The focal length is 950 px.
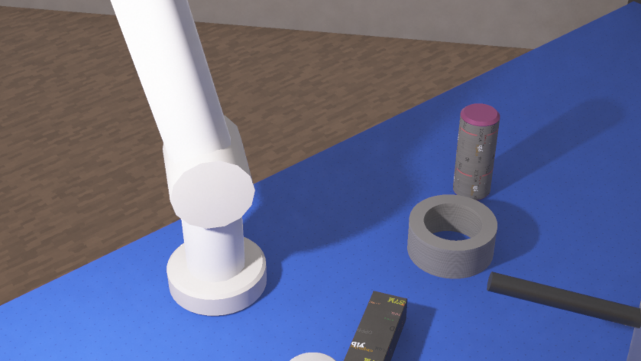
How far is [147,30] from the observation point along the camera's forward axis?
0.94m

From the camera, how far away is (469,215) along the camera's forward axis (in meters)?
1.26

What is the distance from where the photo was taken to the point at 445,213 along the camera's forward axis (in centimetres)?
126.7

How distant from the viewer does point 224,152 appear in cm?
104.9

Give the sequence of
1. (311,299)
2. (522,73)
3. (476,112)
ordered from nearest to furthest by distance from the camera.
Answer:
1. (311,299)
2. (476,112)
3. (522,73)

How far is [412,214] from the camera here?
48.76 inches

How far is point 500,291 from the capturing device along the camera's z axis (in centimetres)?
103.3

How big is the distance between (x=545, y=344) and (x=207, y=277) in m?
0.41

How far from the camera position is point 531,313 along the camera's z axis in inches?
45.73

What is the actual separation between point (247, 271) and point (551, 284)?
0.39 m

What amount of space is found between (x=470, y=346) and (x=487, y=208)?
20.9cm

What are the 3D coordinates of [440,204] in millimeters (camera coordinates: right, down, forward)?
(159, 32, 1256)

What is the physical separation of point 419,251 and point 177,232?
33.0cm

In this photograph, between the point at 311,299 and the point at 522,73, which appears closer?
the point at 311,299

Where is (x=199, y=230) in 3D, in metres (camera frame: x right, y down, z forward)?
(-0.142, 0.059, 1.109)

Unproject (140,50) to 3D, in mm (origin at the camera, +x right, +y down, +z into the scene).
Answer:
(-182, -131, 958)

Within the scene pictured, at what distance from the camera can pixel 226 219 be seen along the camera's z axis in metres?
1.08

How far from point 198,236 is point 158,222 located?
167.7 centimetres

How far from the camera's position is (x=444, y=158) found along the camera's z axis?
4.657ft

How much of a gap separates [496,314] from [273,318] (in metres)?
0.27

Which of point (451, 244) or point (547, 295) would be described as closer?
point (547, 295)

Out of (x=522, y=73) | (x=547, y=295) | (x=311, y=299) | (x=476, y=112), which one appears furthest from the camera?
(x=522, y=73)
